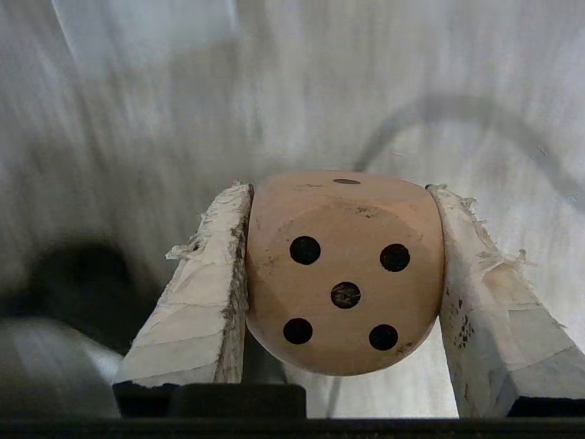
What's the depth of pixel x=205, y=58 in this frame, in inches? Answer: Roughly 19.0 inches.
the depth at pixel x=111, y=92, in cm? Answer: Approximately 50.4 centimetres.
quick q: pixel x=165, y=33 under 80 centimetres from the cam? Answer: Yep.
